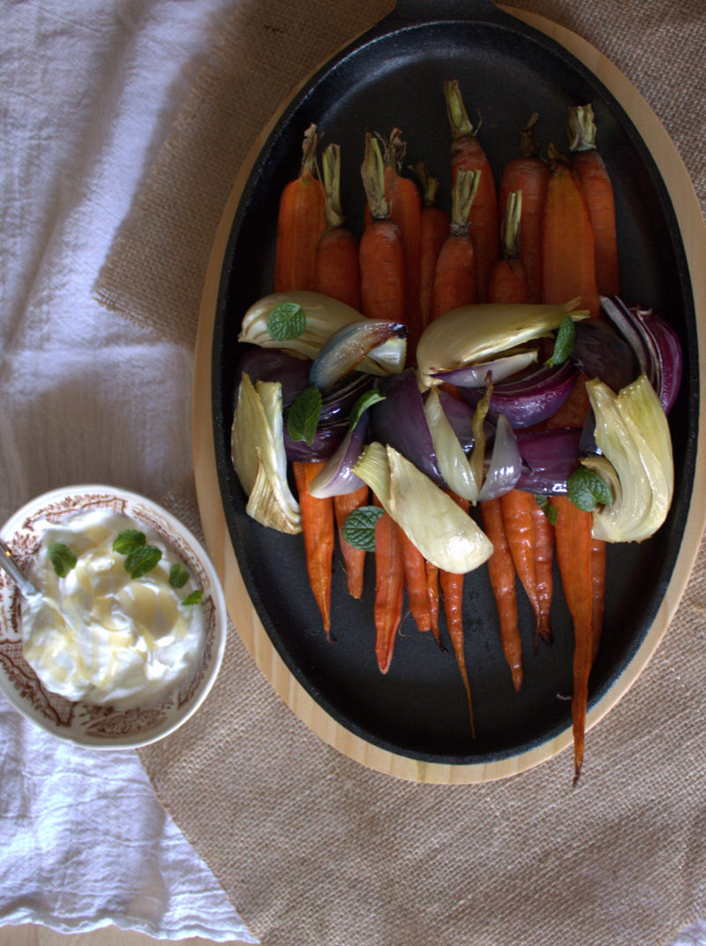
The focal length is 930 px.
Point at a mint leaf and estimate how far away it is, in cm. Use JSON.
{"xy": [304, 414], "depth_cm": 32.3}
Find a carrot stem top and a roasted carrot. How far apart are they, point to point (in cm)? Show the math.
Carrot stem top: at (374, 177), depth ≈ 34.8 cm
Roasted carrot: at (575, 603), depth ≈ 34.1 cm
Gap across the image ≈ 17.4 cm
Depth gap = 34.8 − 34.1 = 0.7 cm
Distance = √(gap across the image² + depth gap²) = √(17.4² + 0.7²) = 17.4 cm
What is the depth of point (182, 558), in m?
0.374
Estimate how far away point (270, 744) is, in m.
0.390
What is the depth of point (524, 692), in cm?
36.4
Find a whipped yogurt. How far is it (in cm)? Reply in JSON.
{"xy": [108, 616], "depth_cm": 36.4}
